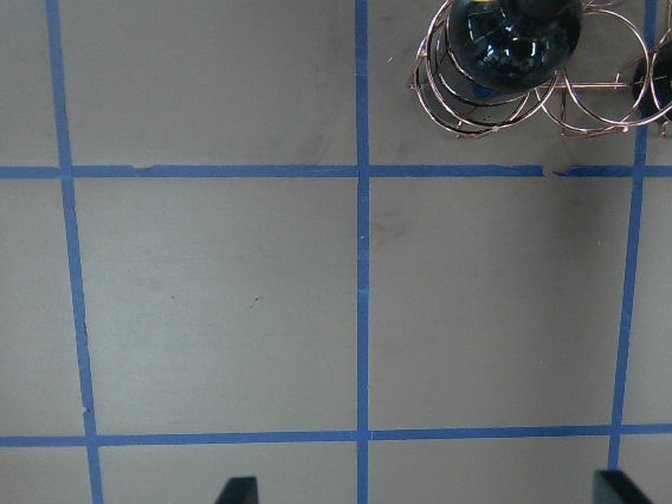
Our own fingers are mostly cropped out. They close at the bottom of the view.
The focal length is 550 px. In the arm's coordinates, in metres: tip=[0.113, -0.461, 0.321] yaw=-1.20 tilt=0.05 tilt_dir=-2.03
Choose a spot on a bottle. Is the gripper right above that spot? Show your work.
Bottle: at (511, 44)
Where the gripper would land: (382, 301)
Offset right in the image ≈ 0.062 m
Offset up in the image ≈ 0.163 m
Image right, in the arm's axes = (cos(yaw), sin(yaw)) = (cos(-1.20), sin(-1.20)) = (0.362, -0.932)
Image up, in the arm's axes = (-sin(yaw), cos(yaw)) = (0.932, 0.362)
Move = offset right × image right + offset up × image up = 0.062 × (0.362, -0.932) + 0.163 × (0.932, 0.362) = (0.174, 0.001) m
Target = tip + move = (0.113, -0.461) + (0.174, 0.001) = (0.287, -0.460) m
Distance to move = √(0.174² + 0.001²) = 0.174 m
Lined up (within 0.02 m)? 0.174 ≥ 0.02, so no
